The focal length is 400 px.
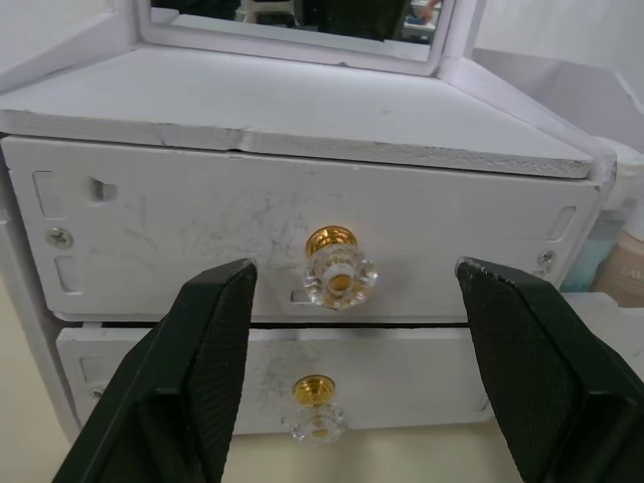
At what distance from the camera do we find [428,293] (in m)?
0.121

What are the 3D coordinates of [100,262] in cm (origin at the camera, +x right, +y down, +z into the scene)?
(-5.8, 0.7, 10.3)

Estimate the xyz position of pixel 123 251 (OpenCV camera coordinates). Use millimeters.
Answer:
(-51, 4, 102)

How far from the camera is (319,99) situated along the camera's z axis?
130mm

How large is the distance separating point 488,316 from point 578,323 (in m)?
0.020

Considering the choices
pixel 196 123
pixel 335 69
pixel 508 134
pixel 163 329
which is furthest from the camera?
pixel 335 69

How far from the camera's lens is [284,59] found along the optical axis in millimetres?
204

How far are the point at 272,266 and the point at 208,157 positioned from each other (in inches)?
1.33

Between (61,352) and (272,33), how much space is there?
0.171 metres

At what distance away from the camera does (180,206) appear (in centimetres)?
9.8

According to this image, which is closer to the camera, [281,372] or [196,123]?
[196,123]

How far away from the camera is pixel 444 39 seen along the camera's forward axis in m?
0.206

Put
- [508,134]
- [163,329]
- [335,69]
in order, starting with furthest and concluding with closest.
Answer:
[335,69] > [508,134] > [163,329]

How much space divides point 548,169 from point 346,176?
5.7 centimetres

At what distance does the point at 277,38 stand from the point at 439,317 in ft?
0.517

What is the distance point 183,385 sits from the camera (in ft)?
0.191

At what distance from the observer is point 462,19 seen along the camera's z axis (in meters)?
0.198

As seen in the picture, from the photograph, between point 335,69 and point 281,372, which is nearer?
point 281,372

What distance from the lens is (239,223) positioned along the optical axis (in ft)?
0.335

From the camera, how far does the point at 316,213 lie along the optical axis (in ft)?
0.339

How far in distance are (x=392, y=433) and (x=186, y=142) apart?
13.7 centimetres

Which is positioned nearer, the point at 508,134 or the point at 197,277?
the point at 197,277

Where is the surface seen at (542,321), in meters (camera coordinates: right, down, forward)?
(0.038, 0.015, 0.067)
